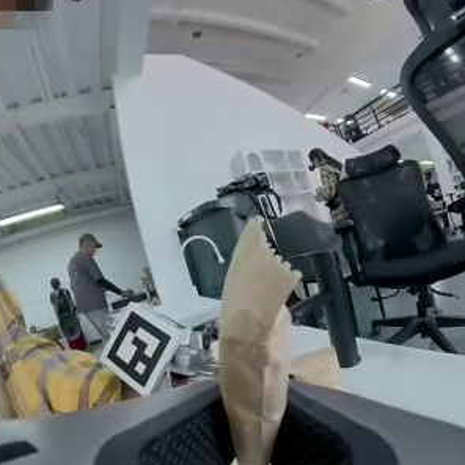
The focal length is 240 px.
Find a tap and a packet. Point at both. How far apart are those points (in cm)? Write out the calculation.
Tap: pixel (330, 289), depth ≈ 33.2 cm
Packet: pixel (256, 330), depth ≈ 7.5 cm
Gap in the image plane ≈ 10.9 cm
Depth gap = 33.2 − 7.5 = 25.7 cm
Distance = √(gap in the image plane² + depth gap²) = √(10.9² + 25.7²) = 27.9 cm
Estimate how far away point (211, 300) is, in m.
1.107
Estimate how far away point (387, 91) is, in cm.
433.7
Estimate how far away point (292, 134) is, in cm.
331.2
